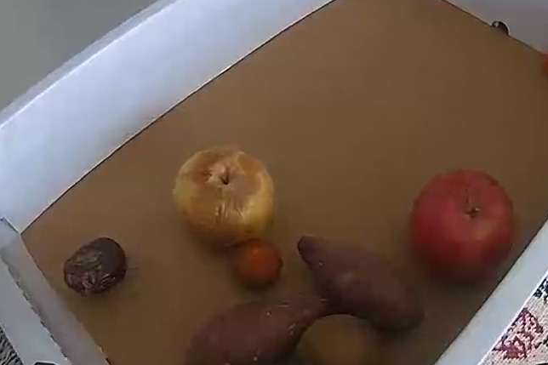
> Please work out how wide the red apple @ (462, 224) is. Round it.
My estimate is 6 centimetres.
